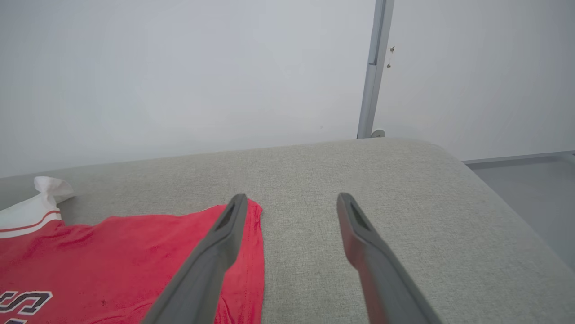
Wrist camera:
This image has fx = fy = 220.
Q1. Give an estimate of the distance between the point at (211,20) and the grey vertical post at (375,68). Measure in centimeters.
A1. 38.5 centimeters.

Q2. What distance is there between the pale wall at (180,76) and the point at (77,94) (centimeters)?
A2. 24.0 centimeters.

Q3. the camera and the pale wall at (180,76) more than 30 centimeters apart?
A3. Yes.

